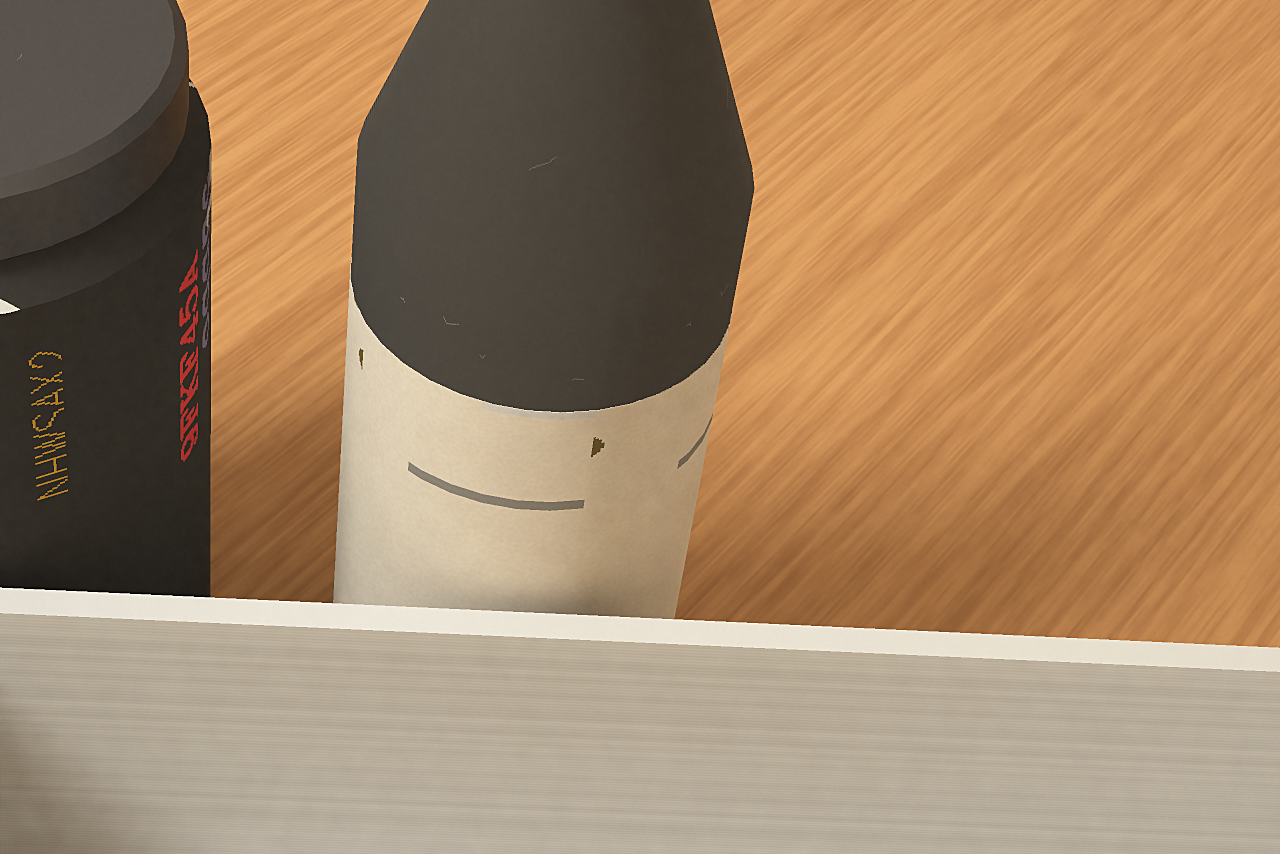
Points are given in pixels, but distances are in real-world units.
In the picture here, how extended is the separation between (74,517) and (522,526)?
70 millimetres

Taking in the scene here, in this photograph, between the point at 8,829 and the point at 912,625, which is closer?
the point at 8,829

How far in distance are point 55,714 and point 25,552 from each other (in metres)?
0.028

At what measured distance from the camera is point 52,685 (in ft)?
1.329

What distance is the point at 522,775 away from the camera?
0.426 meters

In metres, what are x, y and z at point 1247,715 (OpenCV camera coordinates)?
(0.100, 0.047, 0.423)

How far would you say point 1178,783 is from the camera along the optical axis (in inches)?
17.12

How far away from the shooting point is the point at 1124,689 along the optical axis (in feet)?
1.368

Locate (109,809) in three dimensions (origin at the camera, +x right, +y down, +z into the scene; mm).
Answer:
(-88, 64, 428)

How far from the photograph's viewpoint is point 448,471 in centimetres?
39.3

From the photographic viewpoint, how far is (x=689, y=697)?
41.4cm

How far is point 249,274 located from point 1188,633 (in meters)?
0.217

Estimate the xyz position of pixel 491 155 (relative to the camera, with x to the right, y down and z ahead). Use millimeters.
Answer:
(-21, -38, 359)

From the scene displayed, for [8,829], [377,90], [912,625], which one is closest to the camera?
[8,829]

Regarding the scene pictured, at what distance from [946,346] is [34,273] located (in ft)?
0.860

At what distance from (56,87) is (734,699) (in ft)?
0.468

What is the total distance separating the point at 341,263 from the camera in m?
0.575

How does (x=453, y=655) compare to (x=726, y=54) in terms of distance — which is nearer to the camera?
(x=453, y=655)

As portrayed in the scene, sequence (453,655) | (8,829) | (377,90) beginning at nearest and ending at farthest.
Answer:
(453,655) → (8,829) → (377,90)

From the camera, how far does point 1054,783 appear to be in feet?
1.422

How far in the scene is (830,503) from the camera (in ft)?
1.766

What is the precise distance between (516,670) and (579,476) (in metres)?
0.036
